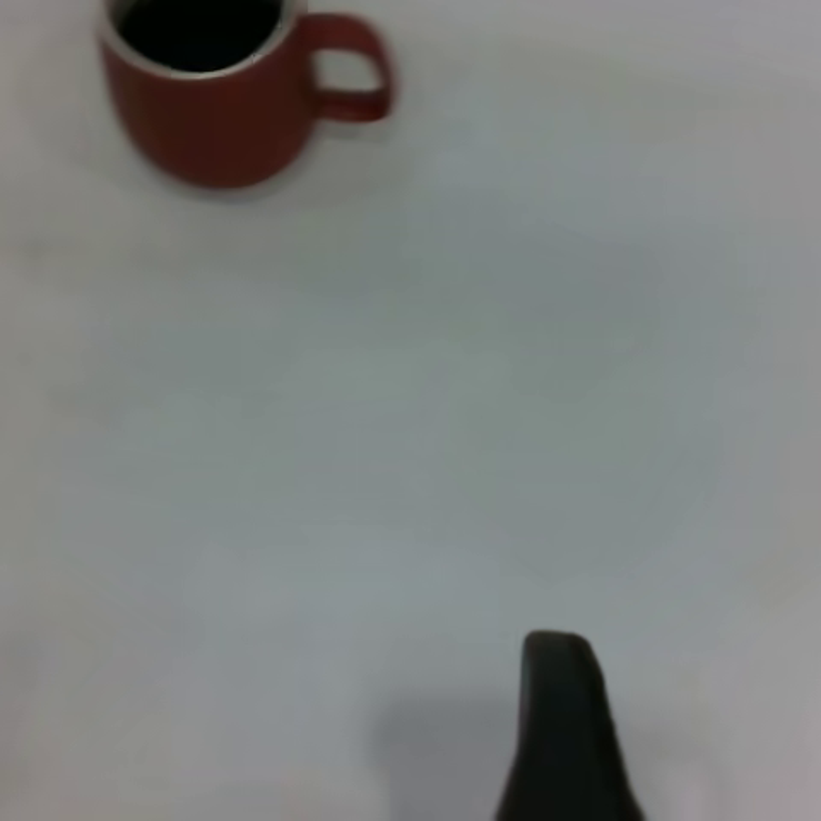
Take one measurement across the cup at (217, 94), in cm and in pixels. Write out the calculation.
Physical size ~ 13.0 cm
Edge pixels: (110, 94), (394, 94)
Apparent size = 394 - 110 = 284 px
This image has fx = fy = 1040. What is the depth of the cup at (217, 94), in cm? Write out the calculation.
Depth = focal length * physical size / apparent size = 1040 * 13.0 / 284 = 47.6 cm
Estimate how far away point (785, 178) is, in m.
0.512
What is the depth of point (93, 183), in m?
0.487
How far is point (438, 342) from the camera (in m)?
0.475
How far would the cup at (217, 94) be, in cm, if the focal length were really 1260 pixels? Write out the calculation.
Depth = focal length * physical size / apparent size = 1260 * 13.0 / 284 = 57.7 cm
